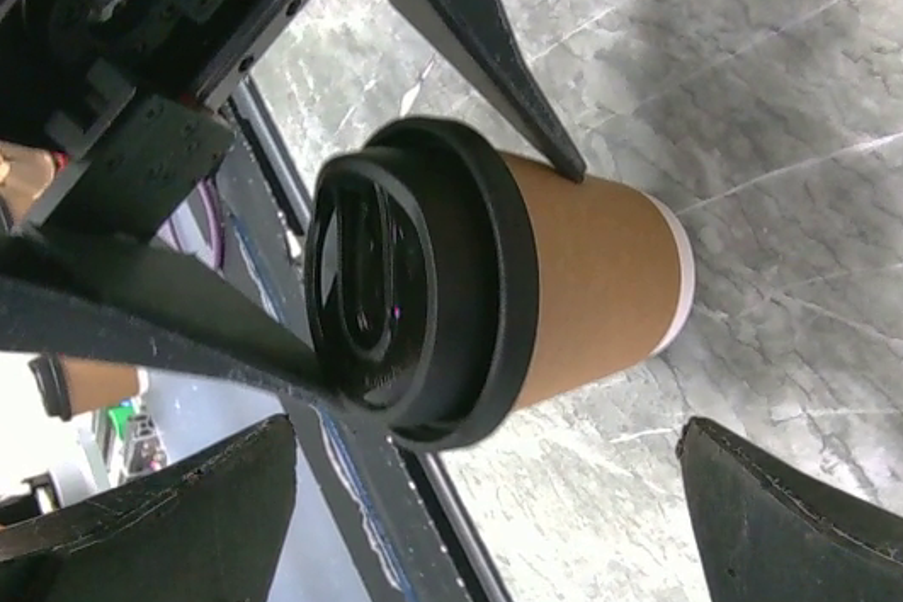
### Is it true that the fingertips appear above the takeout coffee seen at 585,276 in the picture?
No

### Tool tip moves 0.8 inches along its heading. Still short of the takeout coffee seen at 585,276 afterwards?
Yes

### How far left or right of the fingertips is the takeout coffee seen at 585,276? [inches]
1 inch right

